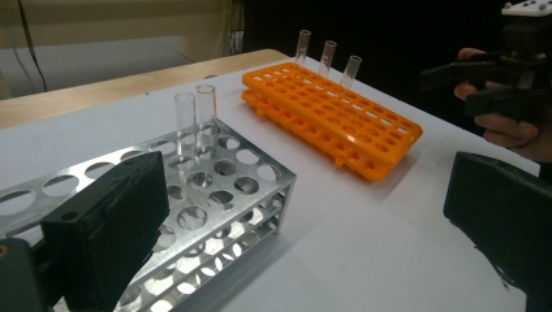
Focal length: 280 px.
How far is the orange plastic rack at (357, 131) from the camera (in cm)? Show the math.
Real size ≈ 24.0 cm
Edge pixels: (242, 77), (402, 157)
Size in pixels = √((402 − 242)² + (157 − 77)²) = 179 px
Depth = focal length × real size / size in pixels = 280 × 24.0 / 179 = 37.5 cm
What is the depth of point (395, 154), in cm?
32.2
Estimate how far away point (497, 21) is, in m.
0.84
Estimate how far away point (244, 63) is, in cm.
62.6
